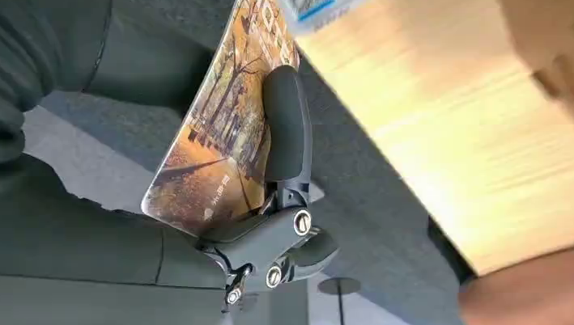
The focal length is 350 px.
What's the z-distance of the surface at (540, 284) from the camera? A rough figure will do. Don't use digits.
=> Forty-five centimetres
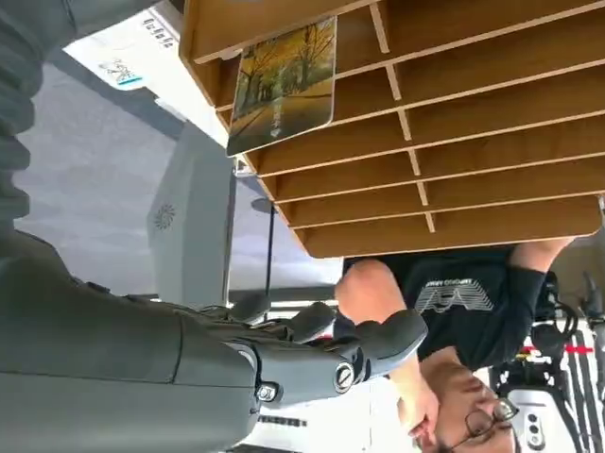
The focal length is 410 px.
What's the z-distance of the surface at (459, 90) from the camera? A rough figure will do. Don't use digits.
=> Nineteen centimetres
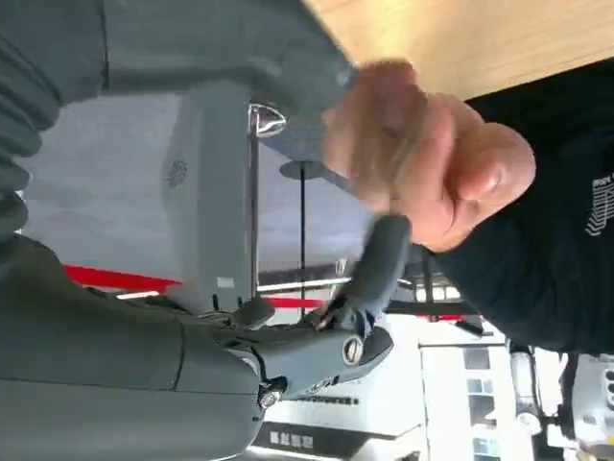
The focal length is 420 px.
What's the z-distance of the surface at (524, 364) from the camera? A rough figure will do. Don't use digits.
=> One hundred fifty-nine centimetres
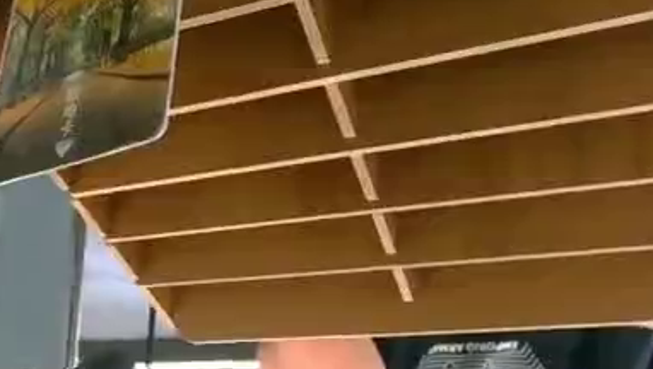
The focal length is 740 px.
What's the z-distance of the surface at (583, 214) from the camera? A rough figure will do. Don't use digits.
=> Twenty-three centimetres
